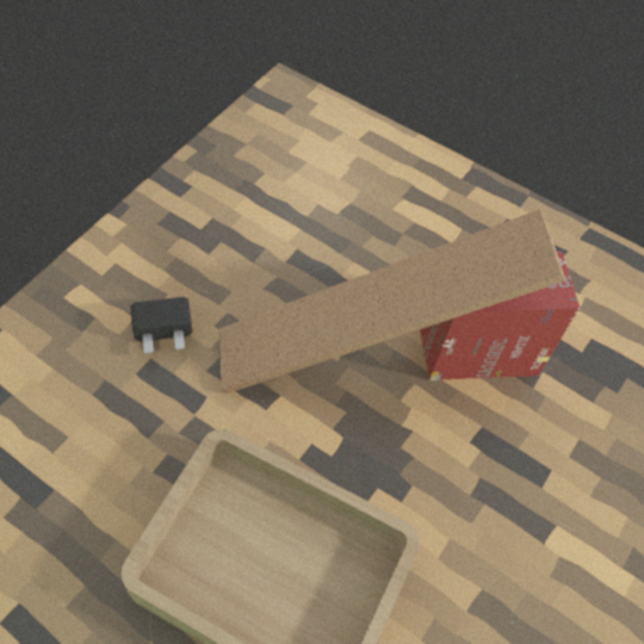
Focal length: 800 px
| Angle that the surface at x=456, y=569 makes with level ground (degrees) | 0 |
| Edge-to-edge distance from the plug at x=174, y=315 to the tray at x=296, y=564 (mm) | 74 |
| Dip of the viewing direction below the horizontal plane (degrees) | 57 |
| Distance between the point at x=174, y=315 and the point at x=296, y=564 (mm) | 191 |
